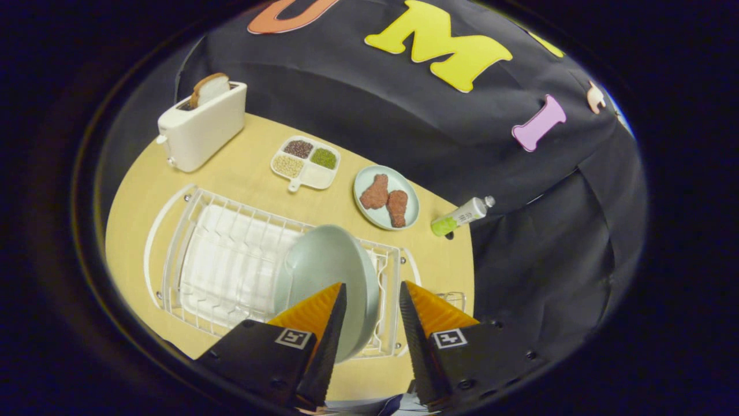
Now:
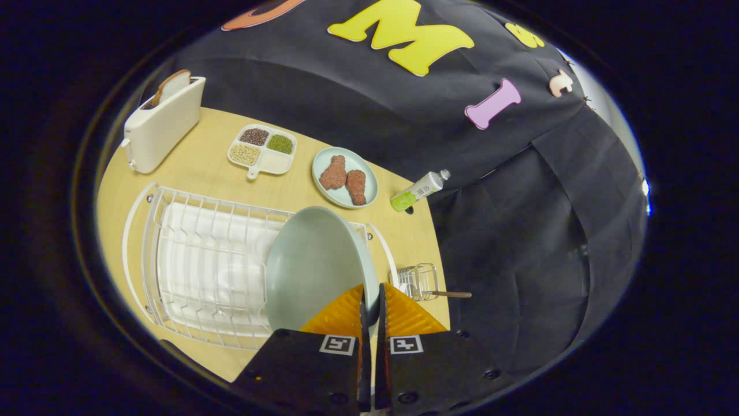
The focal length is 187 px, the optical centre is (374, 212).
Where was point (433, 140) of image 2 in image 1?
[480, 162]
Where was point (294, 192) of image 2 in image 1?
[334, 208]
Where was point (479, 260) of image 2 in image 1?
[512, 290]
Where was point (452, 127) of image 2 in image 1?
[498, 149]
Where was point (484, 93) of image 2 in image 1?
[530, 112]
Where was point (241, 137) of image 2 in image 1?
[285, 148]
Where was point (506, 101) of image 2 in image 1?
[552, 121]
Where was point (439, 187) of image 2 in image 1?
[482, 214]
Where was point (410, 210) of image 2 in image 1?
[450, 236]
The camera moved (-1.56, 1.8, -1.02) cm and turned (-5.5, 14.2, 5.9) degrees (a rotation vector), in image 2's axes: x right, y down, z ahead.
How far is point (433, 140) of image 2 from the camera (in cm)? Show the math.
In image 1: (480, 162)
Lens distortion: too large to triangulate
Depth ≈ 65.3 cm
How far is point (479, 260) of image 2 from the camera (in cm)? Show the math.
In image 1: (512, 290)
Lens distortion: too large to triangulate
Depth ≈ 80.6 cm
